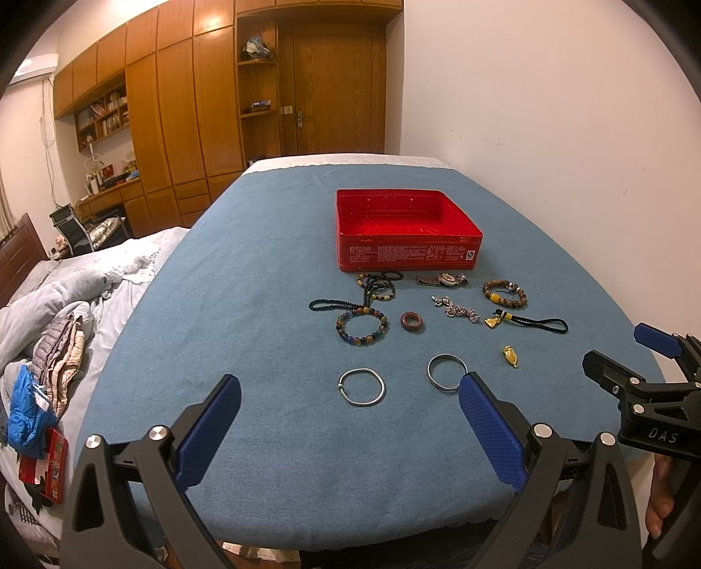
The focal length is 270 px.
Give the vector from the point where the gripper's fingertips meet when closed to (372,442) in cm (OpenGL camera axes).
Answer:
(2.2, -10.2, -9.3)

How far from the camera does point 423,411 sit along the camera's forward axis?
0.809 feet

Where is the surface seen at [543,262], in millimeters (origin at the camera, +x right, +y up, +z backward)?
(423, 73, -468)

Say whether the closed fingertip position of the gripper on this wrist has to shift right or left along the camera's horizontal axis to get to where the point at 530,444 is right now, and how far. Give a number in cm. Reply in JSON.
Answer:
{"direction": "right", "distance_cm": 5.7}

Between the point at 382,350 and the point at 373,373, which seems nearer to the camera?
the point at 373,373

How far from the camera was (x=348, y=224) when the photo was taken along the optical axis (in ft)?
1.850

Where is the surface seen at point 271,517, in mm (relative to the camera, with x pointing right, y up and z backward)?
(-67, -191, -166)

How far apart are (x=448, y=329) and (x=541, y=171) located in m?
0.706

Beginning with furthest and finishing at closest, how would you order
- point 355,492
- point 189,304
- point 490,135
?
point 490,135
point 189,304
point 355,492

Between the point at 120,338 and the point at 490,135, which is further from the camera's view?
the point at 490,135

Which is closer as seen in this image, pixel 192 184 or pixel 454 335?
pixel 454 335

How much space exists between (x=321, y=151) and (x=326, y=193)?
7.041ft

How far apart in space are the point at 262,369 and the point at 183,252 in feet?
1.266

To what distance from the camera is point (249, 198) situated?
2.383ft

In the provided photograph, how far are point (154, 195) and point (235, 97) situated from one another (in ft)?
3.885

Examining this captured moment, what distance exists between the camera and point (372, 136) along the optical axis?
2442 mm

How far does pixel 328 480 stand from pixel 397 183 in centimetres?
84.3

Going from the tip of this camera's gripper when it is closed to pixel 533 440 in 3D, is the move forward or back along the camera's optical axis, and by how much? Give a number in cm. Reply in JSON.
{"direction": "back", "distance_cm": 7.1}

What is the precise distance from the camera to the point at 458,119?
103.3 centimetres

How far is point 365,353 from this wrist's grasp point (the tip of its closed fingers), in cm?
17.9

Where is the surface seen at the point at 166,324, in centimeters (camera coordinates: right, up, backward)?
(-27.6, -4.3, -33.8)

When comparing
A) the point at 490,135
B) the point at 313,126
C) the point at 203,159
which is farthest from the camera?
the point at 313,126

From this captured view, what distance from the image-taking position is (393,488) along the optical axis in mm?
189

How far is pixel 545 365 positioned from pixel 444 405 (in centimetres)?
16.1

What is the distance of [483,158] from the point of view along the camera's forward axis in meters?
0.924

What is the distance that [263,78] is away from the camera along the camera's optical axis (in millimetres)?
1641

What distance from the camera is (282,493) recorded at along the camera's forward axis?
0.605 ft
